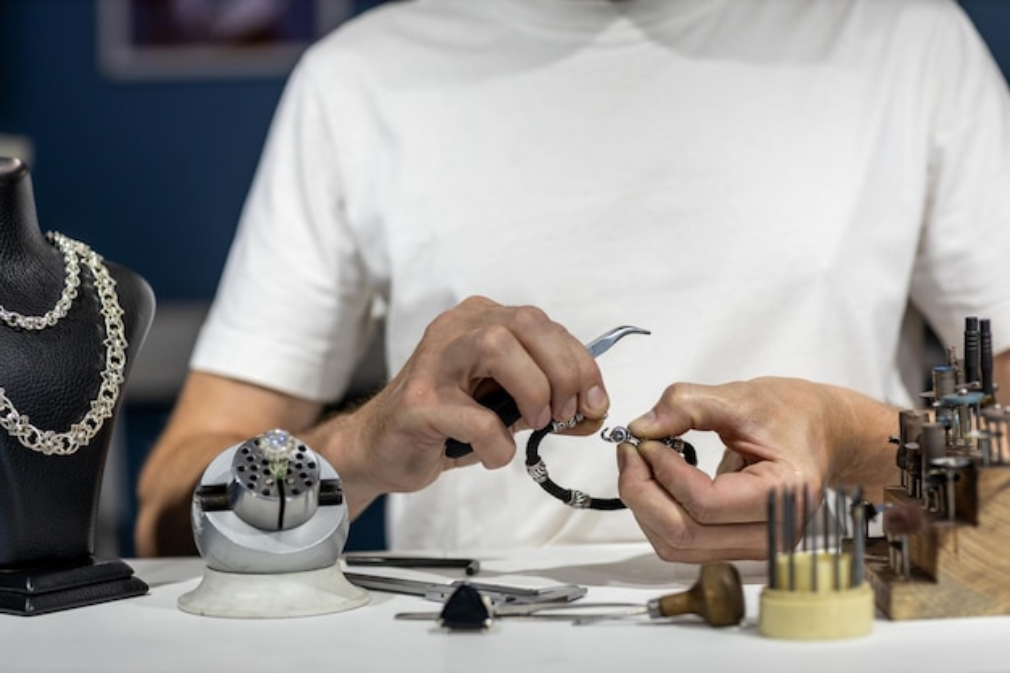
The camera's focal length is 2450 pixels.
Query: depth of pixel (778, 20) relative to the metal pliers seen at (510, 405), how much more
No need to be exact. Reply in plain English.
Result: Taking the metal pliers seen at (510, 405) as the reference, pixel (778, 20) is farther away by 0.4 m.
Query: How much is the distance from the ball vise tool seen at (270, 533) to pixel (943, 502)? No need to be exact. Reply in plain English.
Result: The distance separating the ball vise tool seen at (270, 533) and pixel (943, 502) is roughly 0.3 m.
Query: Compute the depth of the ball vise tool in camera coordinates. No need to be exact. Reply in plain English.
Result: Along the camera's viewing axis, the ball vise tool is 1.1 m out.
Query: How far is pixel (943, 502) from me, looking through this camera? No need to be exact. Reply in plain English.
Result: From the lens, pixel (943, 502) is about 1.1 m away.
Query: Find the depth of pixel (391, 126). No need to be exact. Reply in plain English.
Result: Pixel (391, 126) sits 1.6 m from the camera.
Query: Depth estimate for pixel (673, 362), please. No need to be exact. Reply in plain English.
Result: Measured from the camera, pixel (673, 362) is 1.5 m away.
